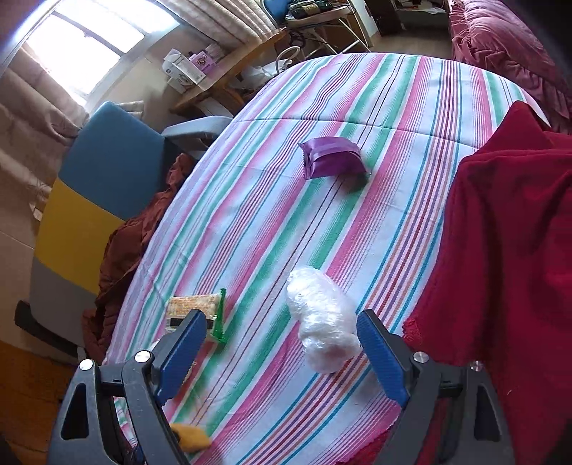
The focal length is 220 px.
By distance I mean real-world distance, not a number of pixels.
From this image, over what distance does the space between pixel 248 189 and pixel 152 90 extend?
1.137m

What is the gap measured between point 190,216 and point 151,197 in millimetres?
612

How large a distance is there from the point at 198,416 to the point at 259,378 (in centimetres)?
11.2

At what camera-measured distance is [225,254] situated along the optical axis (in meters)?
0.254

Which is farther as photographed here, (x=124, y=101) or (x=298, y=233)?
(x=124, y=101)

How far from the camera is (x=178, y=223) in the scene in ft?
1.125

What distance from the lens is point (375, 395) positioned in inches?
4.73

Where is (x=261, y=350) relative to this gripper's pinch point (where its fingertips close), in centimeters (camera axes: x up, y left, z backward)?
(-5.5, 1.8, -5.5)

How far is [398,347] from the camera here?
0.247 feet

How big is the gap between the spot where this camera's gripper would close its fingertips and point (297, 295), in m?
0.021

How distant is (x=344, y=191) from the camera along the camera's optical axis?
0.198 meters

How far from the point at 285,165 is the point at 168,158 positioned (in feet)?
2.433

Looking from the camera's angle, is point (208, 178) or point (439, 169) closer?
point (439, 169)

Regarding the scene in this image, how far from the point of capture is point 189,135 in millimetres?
563

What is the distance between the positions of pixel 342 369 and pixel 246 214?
0.197 m

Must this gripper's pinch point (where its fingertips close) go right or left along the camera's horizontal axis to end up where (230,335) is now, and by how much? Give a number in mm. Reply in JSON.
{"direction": "left", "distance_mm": 53}

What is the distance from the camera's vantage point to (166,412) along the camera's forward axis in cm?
21.6

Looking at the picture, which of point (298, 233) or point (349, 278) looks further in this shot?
point (298, 233)

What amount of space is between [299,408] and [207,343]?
0.417 feet

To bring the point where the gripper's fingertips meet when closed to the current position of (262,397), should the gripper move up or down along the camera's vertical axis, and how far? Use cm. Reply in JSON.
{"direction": "down", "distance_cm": 9.6}

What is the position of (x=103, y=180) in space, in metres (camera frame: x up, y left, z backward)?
(0.273, 0.703, -0.630)

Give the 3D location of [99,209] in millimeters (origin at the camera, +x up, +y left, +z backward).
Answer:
(164, 731, -654)

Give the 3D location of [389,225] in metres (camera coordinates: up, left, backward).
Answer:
(0.020, -0.089, -0.163)

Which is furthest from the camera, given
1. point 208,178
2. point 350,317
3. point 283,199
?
point 208,178

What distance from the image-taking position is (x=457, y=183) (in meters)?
0.117

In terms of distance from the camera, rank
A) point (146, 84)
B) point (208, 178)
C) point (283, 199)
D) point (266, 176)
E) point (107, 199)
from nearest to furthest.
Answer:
point (283, 199) → point (266, 176) → point (208, 178) → point (107, 199) → point (146, 84)

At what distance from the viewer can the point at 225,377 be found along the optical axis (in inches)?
7.59
